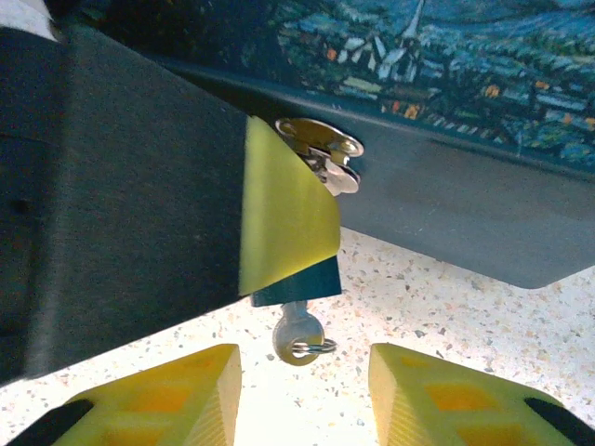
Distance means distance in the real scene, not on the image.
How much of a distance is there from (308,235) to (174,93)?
41mm

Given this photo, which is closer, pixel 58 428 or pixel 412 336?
pixel 58 428

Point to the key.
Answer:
[298, 336]

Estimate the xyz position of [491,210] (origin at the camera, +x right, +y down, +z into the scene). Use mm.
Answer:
(51, -4, 96)

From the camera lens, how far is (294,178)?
81 millimetres

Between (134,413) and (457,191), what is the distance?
0.284 feet

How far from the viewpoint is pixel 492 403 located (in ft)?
0.21

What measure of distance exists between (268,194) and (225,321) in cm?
12.7

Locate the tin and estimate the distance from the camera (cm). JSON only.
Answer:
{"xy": [446, 195], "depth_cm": 9.8}

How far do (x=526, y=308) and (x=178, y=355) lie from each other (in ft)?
0.54

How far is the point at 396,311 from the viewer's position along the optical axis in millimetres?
167

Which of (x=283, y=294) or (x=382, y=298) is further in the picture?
(x=382, y=298)

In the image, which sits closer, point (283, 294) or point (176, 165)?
point (176, 165)

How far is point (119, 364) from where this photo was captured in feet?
0.62

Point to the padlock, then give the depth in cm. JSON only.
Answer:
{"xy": [296, 282], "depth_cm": 9.5}

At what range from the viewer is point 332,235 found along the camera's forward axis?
9.7 cm

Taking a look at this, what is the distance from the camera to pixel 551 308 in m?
0.15

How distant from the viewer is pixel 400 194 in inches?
4.24

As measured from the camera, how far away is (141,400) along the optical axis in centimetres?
7.0

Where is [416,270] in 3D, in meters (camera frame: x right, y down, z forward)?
(0.055, 0.020, 0.168)
